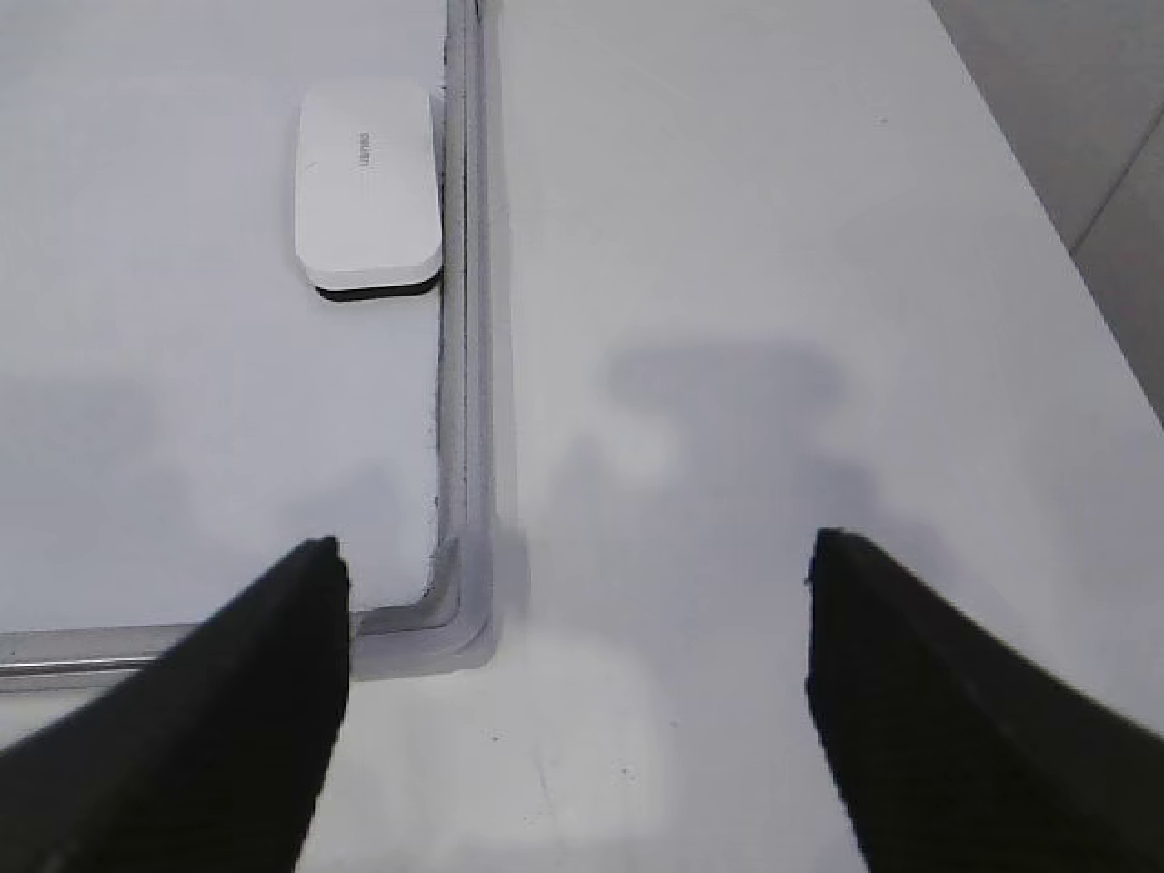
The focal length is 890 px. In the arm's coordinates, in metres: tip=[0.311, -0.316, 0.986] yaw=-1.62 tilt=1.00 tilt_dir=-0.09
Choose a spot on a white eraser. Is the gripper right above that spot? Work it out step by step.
White eraser: pixel (366, 162)
Going straight down, the gripper lands at: (525, 816)
Error right in the image ≈ -0.080 m
Error up in the image ≈ 0.280 m
Image right, in the arm's axes = (cos(yaw), sin(yaw)) = (cos(-1.62), sin(-1.62)) = (-0.049, -0.999)
Image up, in the arm's axes = (-sin(yaw), cos(yaw)) = (0.999, -0.049)
Move = error right × image right + error up × image up = -0.080 × (-0.049, -0.999) + 0.280 × (0.999, -0.049) = (0.284, 0.066) m
New position = tip + move = (0.311, -0.316) + (0.284, 0.066) = (0.595, -0.250) m
Length of the move = √(0.284² + 0.066²) = 0.292 m
Lined up (within 0.02 m)? 0.292 ≥ 0.02, so no
